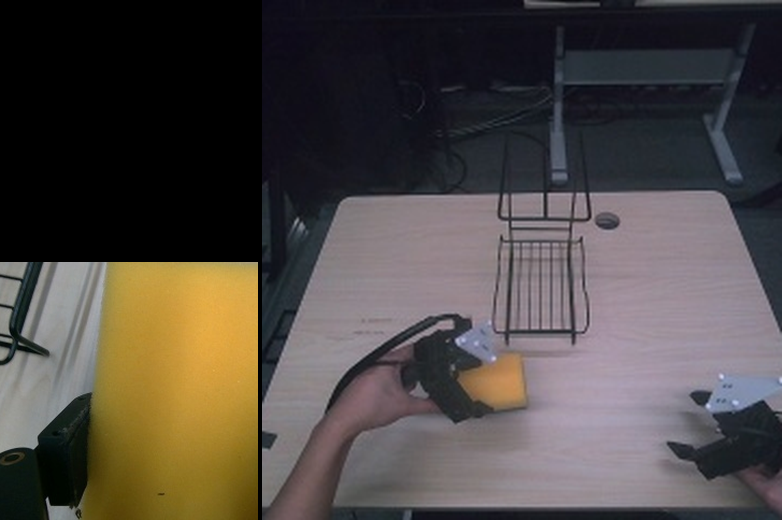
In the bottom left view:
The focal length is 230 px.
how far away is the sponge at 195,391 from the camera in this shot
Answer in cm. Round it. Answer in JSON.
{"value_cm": 7}
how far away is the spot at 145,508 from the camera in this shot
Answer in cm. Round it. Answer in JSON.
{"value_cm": 7}
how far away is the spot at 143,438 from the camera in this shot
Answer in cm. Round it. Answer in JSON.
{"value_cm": 7}
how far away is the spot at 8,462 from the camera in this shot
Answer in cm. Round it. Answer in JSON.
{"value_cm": 7}
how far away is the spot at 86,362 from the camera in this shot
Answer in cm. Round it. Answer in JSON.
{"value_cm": 17}
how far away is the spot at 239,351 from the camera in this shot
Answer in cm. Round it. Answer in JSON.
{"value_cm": 7}
